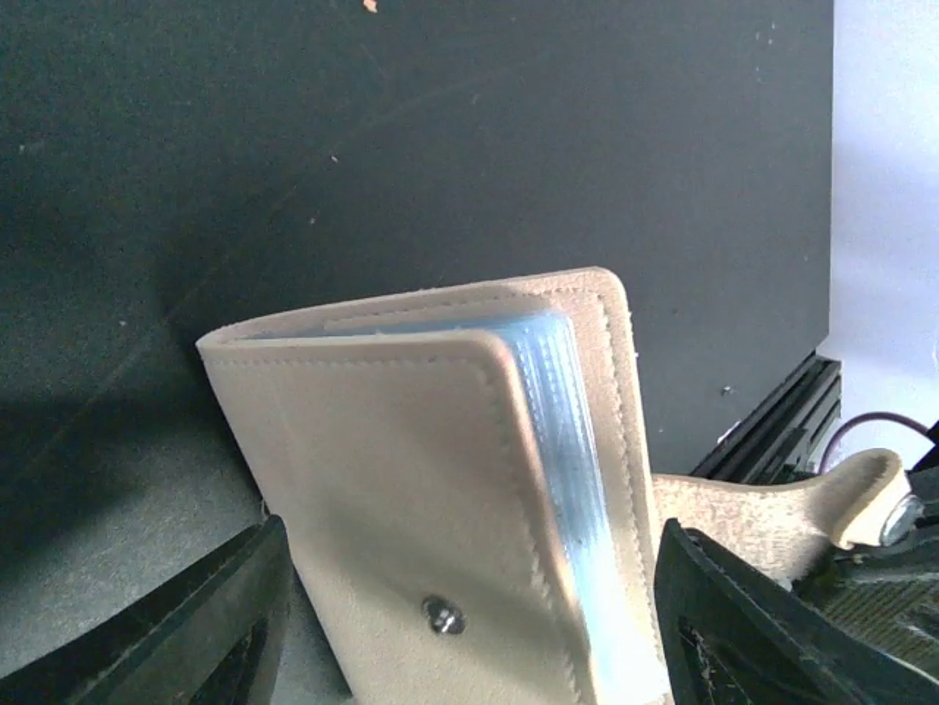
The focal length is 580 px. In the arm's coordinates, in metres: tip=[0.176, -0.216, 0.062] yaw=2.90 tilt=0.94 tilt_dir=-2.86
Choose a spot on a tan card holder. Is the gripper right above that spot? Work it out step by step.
Tan card holder: at (389, 447)
Where the gripper would land: (475, 555)
Offset right in the picture ≈ -0.013 m
Offset up in the picture ≈ 0.019 m
Picture right, in the arm's axes = (cos(yaw), sin(yaw)) = (cos(2.90), sin(2.90)) = (-0.971, 0.239)
Picture up, in the arm's axes = (-sin(yaw), cos(yaw)) = (-0.239, -0.971)
Move = offset right * picture right + offset up * picture up = -0.013 * (-0.971, 0.239) + 0.019 * (-0.239, -0.971) = (0.008, -0.022) m
Target = tip + move = (0.176, -0.216) + (0.008, -0.022) = (0.184, -0.238) m
Distance to move = sqrt(0.008^2 + (-0.022)^2) = 0.023 m
Lined up (within 0.02 m)? 0.023 >= 0.02, so no
